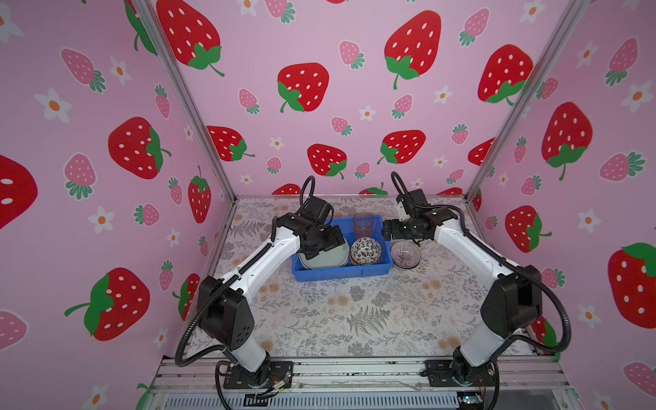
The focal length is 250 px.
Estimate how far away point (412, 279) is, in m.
0.960
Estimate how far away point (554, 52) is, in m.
0.770
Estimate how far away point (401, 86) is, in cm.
88.1
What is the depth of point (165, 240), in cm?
81.3
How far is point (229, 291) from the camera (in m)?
0.472
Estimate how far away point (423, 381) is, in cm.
74.8
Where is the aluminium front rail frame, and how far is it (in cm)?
(177, 384), 74.4 cm
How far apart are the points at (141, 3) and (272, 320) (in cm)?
100.3
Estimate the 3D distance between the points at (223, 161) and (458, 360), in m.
1.139
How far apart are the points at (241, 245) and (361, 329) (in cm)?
59.8
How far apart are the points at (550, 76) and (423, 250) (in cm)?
72.0
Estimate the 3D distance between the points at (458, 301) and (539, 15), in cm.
92.2
